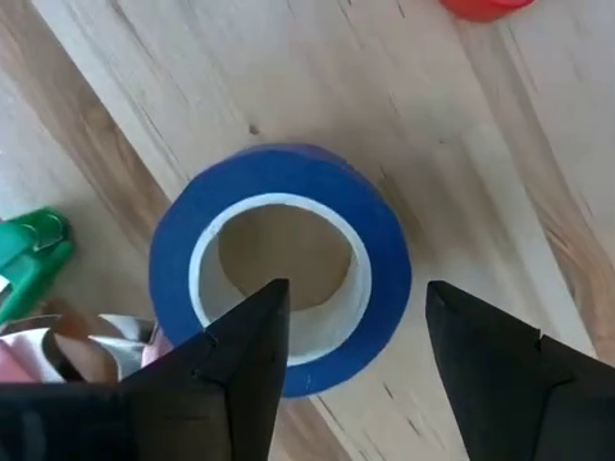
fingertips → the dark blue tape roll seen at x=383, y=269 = 1.7 cm.
